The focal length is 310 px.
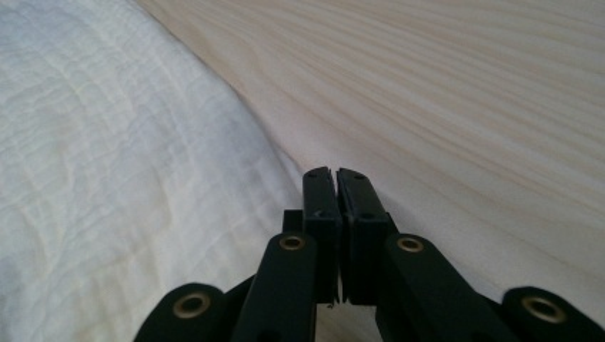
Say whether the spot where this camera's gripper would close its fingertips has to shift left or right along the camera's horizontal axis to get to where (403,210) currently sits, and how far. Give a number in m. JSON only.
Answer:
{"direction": "right", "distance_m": 0.029}

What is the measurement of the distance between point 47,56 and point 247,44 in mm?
116

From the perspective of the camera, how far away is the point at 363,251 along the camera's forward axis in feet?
0.242

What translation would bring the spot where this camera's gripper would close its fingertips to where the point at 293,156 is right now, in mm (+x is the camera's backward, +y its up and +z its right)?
(-17, 13, -12)

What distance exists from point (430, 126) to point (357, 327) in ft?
0.282

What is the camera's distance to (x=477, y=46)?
0.494ft

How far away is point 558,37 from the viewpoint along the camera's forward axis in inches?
5.86

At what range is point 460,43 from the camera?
0.152m

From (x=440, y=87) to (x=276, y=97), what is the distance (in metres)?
0.075

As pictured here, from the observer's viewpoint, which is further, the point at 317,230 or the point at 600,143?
the point at 600,143

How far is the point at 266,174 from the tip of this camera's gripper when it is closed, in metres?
0.028

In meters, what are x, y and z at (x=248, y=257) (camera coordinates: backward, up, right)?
(-0.104, -0.029, -0.018)

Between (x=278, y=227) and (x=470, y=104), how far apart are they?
10.0 cm

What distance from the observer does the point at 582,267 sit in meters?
0.101

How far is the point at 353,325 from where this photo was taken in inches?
3.45

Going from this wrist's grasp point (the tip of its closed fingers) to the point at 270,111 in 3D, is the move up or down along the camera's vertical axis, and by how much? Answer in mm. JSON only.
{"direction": "up", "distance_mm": 34}

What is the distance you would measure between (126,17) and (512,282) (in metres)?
0.233

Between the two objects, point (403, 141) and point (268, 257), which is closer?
point (268, 257)

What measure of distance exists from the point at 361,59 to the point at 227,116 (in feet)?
0.233

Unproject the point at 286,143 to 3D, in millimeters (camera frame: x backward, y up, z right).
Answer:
(-133, 12, -7)

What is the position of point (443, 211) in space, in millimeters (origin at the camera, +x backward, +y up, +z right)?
(-114, -15, 52)

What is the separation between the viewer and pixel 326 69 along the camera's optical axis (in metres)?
0.151

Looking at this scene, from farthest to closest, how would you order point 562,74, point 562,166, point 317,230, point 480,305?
1. point 562,74
2. point 562,166
3. point 317,230
4. point 480,305

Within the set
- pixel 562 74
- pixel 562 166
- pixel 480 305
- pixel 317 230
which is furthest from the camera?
pixel 562 74

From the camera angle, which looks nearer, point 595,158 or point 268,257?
point 268,257

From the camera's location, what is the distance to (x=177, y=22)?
17.9cm

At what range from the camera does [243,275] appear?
0.088 m
